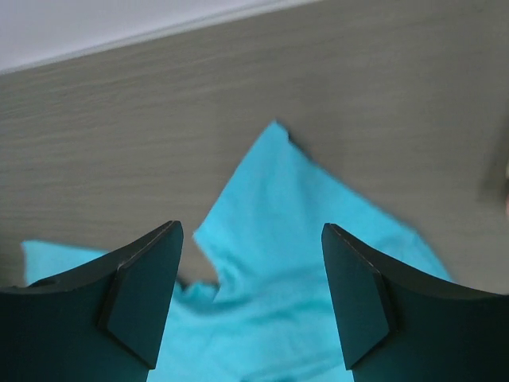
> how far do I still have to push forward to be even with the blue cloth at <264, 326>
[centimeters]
2.3
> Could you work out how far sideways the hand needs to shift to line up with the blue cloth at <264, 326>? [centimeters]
right 1.2
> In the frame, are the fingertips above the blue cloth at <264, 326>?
yes
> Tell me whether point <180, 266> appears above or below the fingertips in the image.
below
